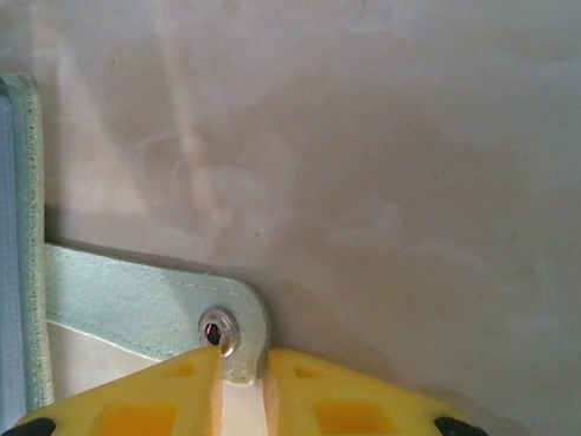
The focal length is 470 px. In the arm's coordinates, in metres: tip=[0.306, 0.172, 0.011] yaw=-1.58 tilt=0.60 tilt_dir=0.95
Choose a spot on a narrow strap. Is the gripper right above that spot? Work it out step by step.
Narrow strap: pixel (127, 302)
Going straight down, the gripper lands at: (248, 370)
Gap right in the picture ≈ -0.031 m
Gap up in the picture ≈ 0.009 m
Picture right, in the arm's axes = (cos(yaw), sin(yaw)) = (cos(-1.58), sin(-1.58)) = (-0.009, -1.000)
Picture up, in the arm's axes = (-sin(yaw), cos(yaw)) = (1.000, -0.009)
Move = gap right × picture right + gap up × picture up = -0.031 × (-0.009, -1.000) + 0.009 × (1.000, -0.009) = (0.009, 0.031) m
New position = tip + move = (0.306, 0.172) + (0.009, 0.031) = (0.315, 0.203) m
Length of the move = √(0.009² + 0.031²) = 0.032 m
Lined up (within 0.02 m)? 0.032 ≥ 0.02, so no
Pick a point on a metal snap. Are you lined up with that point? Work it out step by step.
Metal snap: pixel (217, 328)
Going straight down, the gripper lands at: (248, 370)
Gap right in the picture ≈ -0.007 m
Gap up in the picture ≈ 0.007 m
Picture right, in the arm's axes = (cos(yaw), sin(yaw)) = (cos(-1.58), sin(-1.58)) = (-0.009, -1.000)
Picture up, in the arm's axes = (-sin(yaw), cos(yaw)) = (1.000, -0.009)
Move = gap right × picture right + gap up × picture up = -0.007 × (-0.009, -1.000) + 0.007 × (1.000, -0.009) = (0.007, 0.007) m
New position = tip + move = (0.306, 0.172) + (0.007, 0.007) = (0.313, 0.179) m
Length of the move = √(0.007² + 0.007²) = 0.010 m
Lined up (within 0.02 m)? 0.010 < 0.02, so yes
